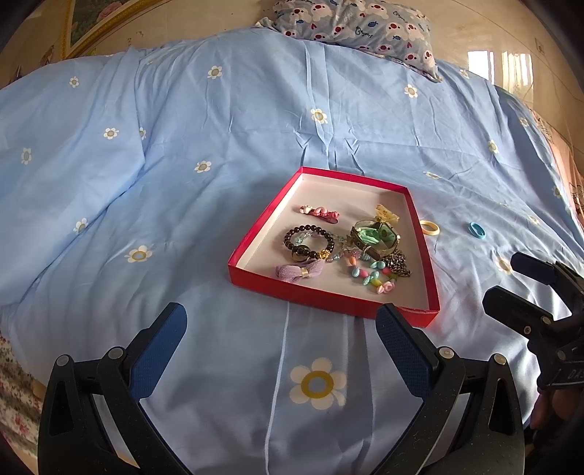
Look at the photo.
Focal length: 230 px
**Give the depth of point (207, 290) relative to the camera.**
approximately 23.3 cm

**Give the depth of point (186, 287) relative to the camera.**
approximately 24.2 cm

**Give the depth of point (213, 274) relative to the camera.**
approximately 25.4 cm

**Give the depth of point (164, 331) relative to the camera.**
approximately 7.8 cm

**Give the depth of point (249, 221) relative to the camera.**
approximately 34.6 cm

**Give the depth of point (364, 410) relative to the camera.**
approximately 12.7 cm

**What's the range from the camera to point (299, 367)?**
approximately 16.7 cm

